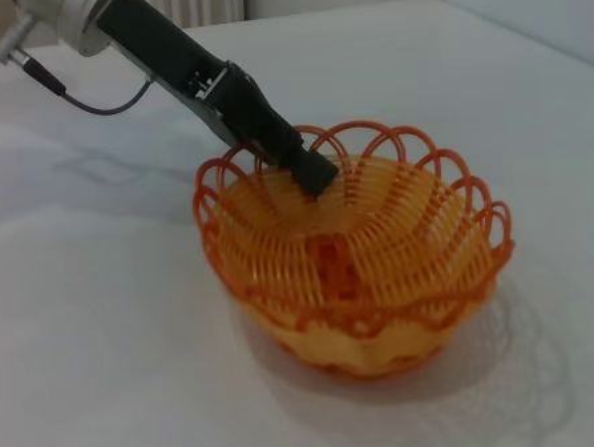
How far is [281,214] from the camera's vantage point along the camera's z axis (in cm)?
39.5

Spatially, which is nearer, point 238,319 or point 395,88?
point 238,319

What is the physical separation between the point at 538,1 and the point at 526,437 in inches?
18.95

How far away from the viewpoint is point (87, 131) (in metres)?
0.538

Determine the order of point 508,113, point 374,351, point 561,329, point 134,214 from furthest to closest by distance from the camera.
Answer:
point 508,113
point 134,214
point 561,329
point 374,351

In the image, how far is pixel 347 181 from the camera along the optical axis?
1.326ft

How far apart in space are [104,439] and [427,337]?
121mm

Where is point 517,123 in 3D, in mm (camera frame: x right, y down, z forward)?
(142, -65, 535)

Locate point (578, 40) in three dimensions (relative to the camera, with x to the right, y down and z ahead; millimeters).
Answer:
(216, -140, 641)

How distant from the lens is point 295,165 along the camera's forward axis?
392mm

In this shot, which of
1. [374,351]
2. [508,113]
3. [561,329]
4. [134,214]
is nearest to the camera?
[374,351]

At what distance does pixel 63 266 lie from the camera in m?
0.388

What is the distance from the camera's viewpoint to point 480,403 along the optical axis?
0.300m

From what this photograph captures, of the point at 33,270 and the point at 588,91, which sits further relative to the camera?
the point at 588,91

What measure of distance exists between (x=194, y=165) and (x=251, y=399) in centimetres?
21.6

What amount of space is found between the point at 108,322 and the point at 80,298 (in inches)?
1.00

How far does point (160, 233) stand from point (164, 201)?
35 millimetres

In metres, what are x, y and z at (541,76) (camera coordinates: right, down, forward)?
(0.180, -0.108, 0.613)

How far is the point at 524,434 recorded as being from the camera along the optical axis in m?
0.286

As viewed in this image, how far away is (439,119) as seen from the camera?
545mm

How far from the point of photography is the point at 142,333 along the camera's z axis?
1.113 ft

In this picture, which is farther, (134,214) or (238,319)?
(134,214)

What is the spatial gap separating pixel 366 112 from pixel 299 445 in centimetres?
31.9
